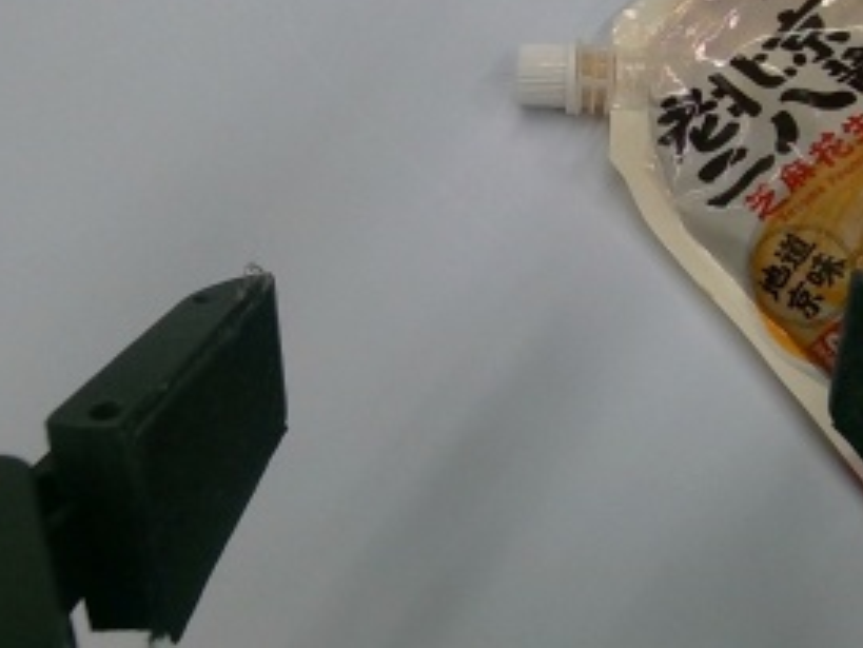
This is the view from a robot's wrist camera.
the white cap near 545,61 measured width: 1.7 cm
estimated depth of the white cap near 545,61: 19.1 cm
